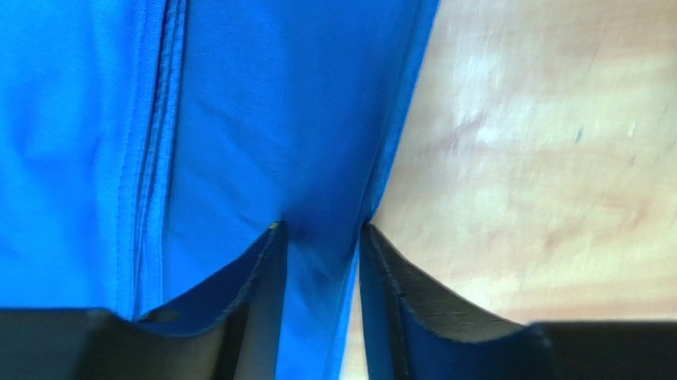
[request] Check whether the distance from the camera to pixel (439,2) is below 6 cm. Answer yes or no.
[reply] no
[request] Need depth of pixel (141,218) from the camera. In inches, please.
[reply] 5.9 in
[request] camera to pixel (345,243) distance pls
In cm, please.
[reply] 15.5 cm
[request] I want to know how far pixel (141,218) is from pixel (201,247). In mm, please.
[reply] 23 mm
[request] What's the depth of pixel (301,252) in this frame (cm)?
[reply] 15.8 cm
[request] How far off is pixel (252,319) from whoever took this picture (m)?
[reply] 0.079 m
